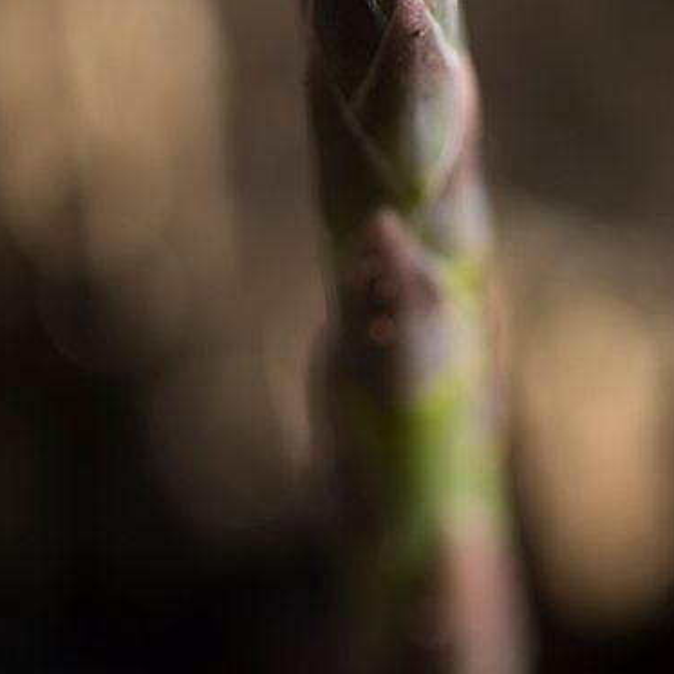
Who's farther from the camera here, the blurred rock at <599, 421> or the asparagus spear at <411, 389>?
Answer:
blurred rock
